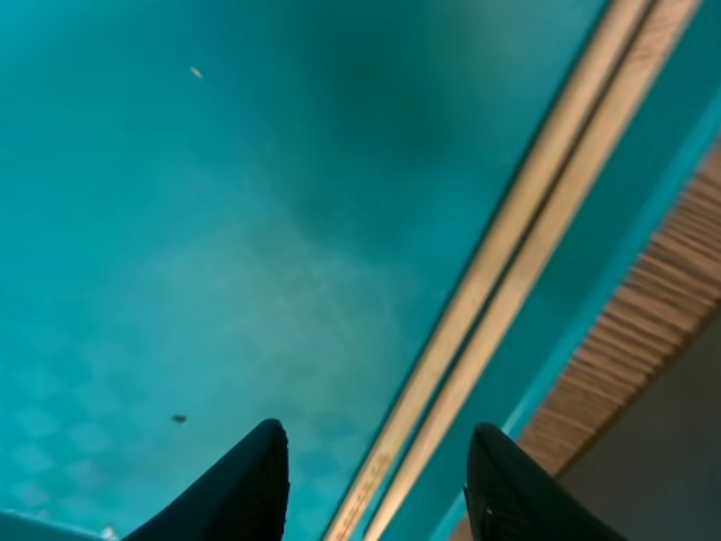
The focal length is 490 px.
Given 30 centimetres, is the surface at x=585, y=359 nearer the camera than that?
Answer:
yes
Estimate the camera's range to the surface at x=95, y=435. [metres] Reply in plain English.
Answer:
Relative to the camera, the surface at x=95, y=435 sits at a depth of 0.160 metres.
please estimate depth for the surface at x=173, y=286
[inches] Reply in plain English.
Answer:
From the lens, the surface at x=173, y=286 is about 5.3 inches away.
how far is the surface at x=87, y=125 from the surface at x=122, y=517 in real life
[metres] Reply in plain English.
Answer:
The distance from the surface at x=122, y=517 to the surface at x=87, y=125 is 0.138 metres.
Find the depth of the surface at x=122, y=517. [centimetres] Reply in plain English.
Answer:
In camera coordinates, the surface at x=122, y=517 has a depth of 17.7 centimetres.
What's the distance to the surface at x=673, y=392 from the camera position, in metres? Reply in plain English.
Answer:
The surface at x=673, y=392 sits 0.133 metres from the camera.
